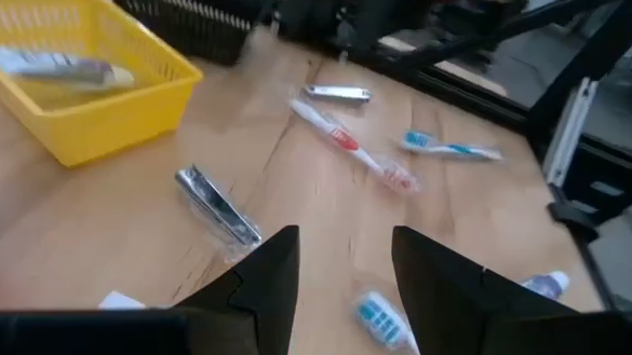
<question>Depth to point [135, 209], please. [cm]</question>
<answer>23.1 cm</answer>
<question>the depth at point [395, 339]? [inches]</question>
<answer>8.6 in</answer>
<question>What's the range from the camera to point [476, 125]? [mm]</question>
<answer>506 mm</answer>
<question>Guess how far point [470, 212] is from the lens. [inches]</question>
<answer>13.9 in</answer>
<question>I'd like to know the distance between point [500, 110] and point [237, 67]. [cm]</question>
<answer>39.5 cm</answer>
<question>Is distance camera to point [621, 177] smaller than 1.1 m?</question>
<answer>yep</answer>
